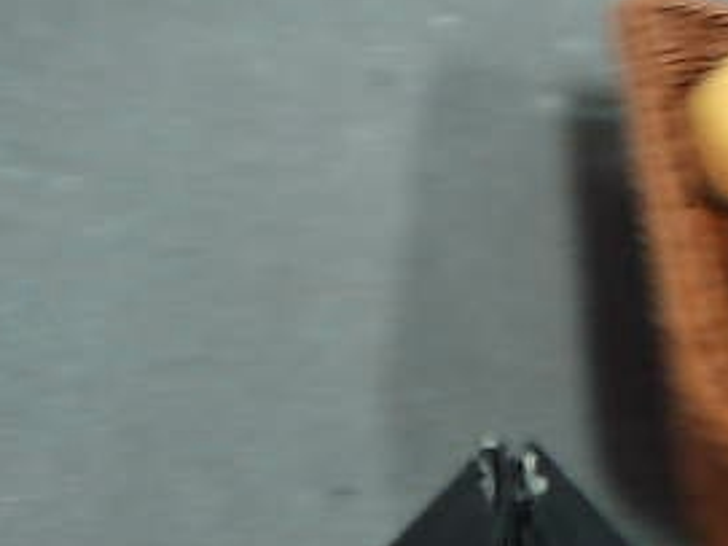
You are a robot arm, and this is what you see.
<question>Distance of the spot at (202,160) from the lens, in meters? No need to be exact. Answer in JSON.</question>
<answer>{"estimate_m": 0.42}</answer>
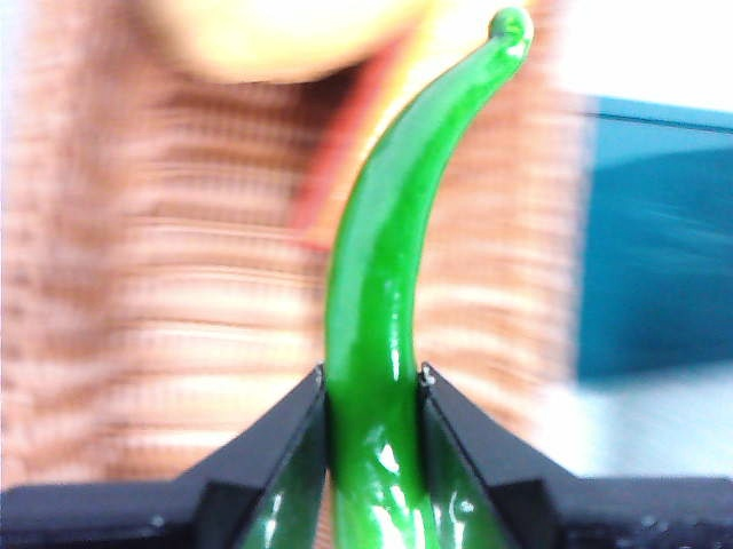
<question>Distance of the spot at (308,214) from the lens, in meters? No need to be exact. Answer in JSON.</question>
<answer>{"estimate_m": 0.22}</answer>
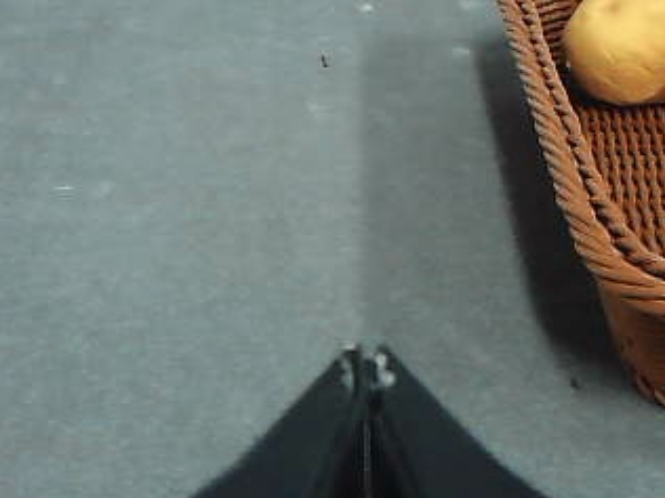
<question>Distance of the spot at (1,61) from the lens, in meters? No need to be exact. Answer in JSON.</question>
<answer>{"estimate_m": 0.49}</answer>
